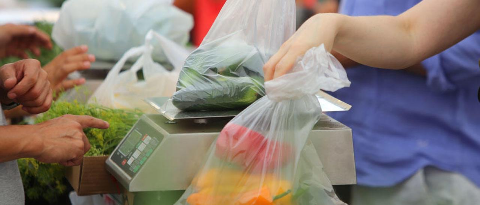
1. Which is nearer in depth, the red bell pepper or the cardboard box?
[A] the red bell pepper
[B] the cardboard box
[A]
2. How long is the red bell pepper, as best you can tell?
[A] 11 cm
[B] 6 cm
[A]
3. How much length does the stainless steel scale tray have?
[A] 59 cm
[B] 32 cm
[B]
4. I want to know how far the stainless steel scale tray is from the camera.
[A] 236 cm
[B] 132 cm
[B]
